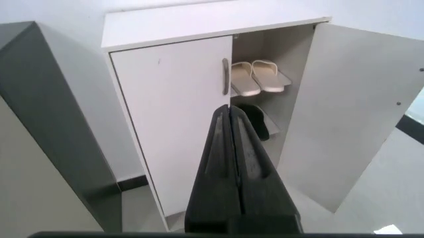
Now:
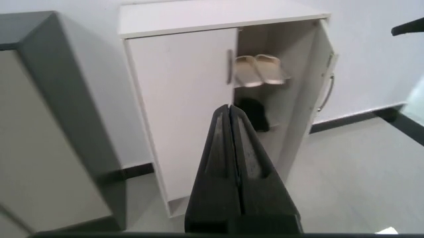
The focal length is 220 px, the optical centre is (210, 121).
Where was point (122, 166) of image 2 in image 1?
[116, 180]
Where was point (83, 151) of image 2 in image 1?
[71, 171]
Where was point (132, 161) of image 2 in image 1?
[126, 174]
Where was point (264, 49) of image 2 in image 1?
[260, 55]
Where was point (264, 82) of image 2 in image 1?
[261, 90]
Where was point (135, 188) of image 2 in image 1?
[131, 201]
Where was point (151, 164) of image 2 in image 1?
[145, 176]
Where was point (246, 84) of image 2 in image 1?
[243, 93]
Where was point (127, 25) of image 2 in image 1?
[112, 36]
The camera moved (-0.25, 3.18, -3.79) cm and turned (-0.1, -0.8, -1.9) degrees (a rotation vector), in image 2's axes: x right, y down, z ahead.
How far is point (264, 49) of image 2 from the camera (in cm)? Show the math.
Match in image 1: (260, 55)
Lens distortion: small
Corrected for the turn = (260, 55) rotated by (0.1, 0.8, 1.9) degrees = (265, 56)
Disparity in y = 56 - 49 = 7 px, too small to triangulate
Depth ≈ 81.8 cm
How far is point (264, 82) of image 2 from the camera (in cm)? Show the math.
Match in image 1: (261, 90)
Lens distortion: small
Corrected for the turn = (261, 90) rotated by (0.1, 0.8, 1.9) degrees = (265, 91)
Disparity in y = 91 - 82 = 9 px, too small to triangulate
Depth ≈ 64.4 cm
